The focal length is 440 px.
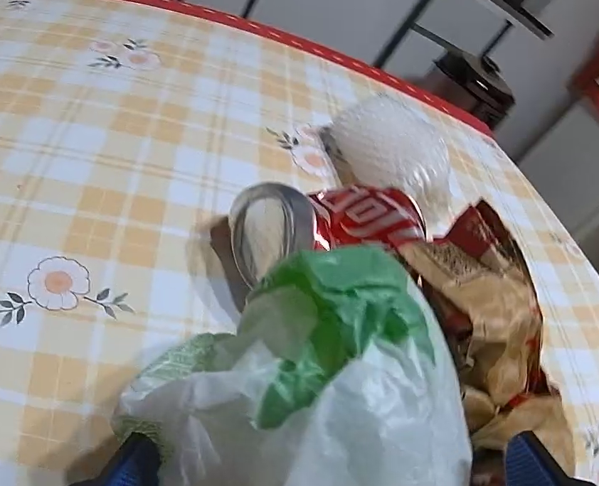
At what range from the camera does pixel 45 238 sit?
0.196 meters

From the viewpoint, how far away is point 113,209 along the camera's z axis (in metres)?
0.226

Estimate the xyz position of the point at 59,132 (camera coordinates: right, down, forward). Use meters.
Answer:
(-0.153, -0.076, 0.246)

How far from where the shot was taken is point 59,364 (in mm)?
161

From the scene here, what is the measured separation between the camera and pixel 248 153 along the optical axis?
1.008 ft

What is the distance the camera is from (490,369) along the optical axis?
0.599 ft

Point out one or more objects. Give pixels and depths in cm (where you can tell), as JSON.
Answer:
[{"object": "clear plastic container", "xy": [392, 153]}, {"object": "crumpled brown-and-red snack wrapper", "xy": [490, 317], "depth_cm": 18.2}, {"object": "white plastic bag", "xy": [326, 467], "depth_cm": 7.6}]

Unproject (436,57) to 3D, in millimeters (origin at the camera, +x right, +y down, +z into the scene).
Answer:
(478, -699, 1452)

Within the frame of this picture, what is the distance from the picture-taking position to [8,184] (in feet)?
0.675

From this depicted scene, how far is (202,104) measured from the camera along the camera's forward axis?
1.066ft

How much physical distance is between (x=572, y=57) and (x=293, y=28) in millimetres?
1161

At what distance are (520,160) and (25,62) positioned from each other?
82.77 inches

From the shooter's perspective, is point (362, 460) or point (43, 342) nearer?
point (362, 460)

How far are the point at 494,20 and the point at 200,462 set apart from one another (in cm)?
167.8

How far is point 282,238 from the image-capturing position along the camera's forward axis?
0.659 feet

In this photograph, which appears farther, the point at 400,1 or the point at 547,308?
the point at 400,1

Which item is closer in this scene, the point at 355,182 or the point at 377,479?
the point at 377,479

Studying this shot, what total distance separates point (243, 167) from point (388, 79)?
332 mm
